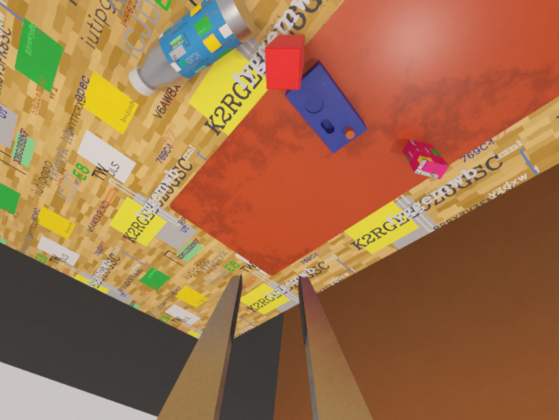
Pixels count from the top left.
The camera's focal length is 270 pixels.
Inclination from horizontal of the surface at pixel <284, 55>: 0 degrees
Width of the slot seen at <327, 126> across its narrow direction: 11 mm
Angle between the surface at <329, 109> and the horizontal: 0 degrees
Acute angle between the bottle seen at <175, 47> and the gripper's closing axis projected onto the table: 31 degrees
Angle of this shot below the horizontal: 52 degrees
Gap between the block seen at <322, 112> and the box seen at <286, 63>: 6 mm
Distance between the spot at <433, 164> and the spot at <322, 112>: 139 mm
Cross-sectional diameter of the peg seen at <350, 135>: 10 mm
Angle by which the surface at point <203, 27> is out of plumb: 80 degrees
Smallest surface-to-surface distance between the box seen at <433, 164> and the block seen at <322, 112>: 63 mm
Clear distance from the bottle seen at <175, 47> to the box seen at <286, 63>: 22 mm
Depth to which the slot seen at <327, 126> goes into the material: 16 mm
